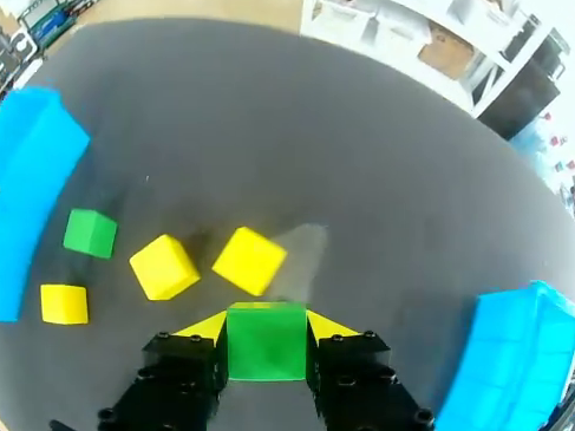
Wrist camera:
Query: Is this statement false or true: the yellow cube @ x=250, y=259 is not to the left of the green cube @ x=91, y=232?
a) true b) false
Result: a
Query: Suppose the yellow cube @ x=250, y=259 is moved to where the green cube @ x=91, y=232 now sits. Which way does it go in the image, left or right?
a) left b) right
Result: a
